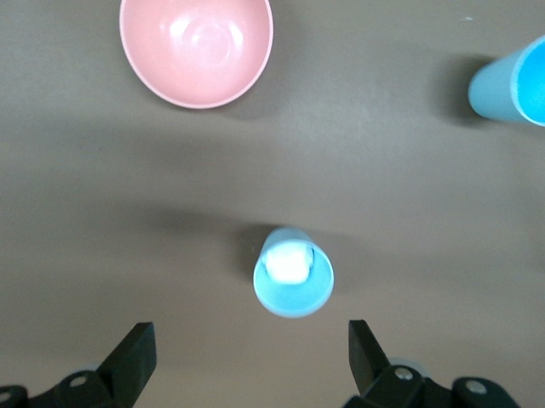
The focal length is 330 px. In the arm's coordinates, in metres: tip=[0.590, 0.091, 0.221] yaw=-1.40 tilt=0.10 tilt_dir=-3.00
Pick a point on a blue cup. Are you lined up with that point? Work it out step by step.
Blue cup: pixel (298, 299)
Going straight down, the gripper lands at: (263, 216)
Gap right in the image ~ 0.037 m
Gap up in the image ~ -0.075 m
Image right, in the arm's axes = (cos(yaw), sin(yaw)) = (cos(-1.40), sin(-1.40)) = (0.170, -0.985)
Image up, in the arm's axes = (-sin(yaw), cos(yaw)) = (0.985, 0.170)
Move = gap right * image right + gap up * image up = 0.037 * (0.170, -0.985) + (-0.075) * (0.985, 0.170) = (-0.068, -0.049) m
Goal = tip + move = (0.590, 0.091) + (-0.068, -0.049) = (0.522, 0.042) m
Distance to move = sqrt((-0.068)**2 + (-0.049)**2) = 0.084 m
Lined up (within 0.02 m)? 0.084 >= 0.02, so no
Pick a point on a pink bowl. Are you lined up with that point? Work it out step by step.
Pink bowl: pixel (199, 53)
Going straight down, the gripper lands at: (263, 216)
Gap right in the image ~ -0.061 m
Gap up in the image ~ 0.172 m
Image right, in the arm's axes = (cos(yaw), sin(yaw)) = (cos(-1.40), sin(-1.40)) = (0.170, -0.985)
Image up, in the arm's axes = (-sin(yaw), cos(yaw)) = (0.985, 0.170)
Move = gap right * image right + gap up * image up = -0.061 * (0.170, -0.985) + 0.172 * (0.985, 0.170) = (0.159, 0.089) m
Goal = tip + move = (0.590, 0.091) + (0.159, 0.089) = (0.749, 0.180) m
Distance to move = sqrt(0.159**2 + 0.089**2) = 0.182 m
Lined up (within 0.02 m)? 0.182 >= 0.02, so no
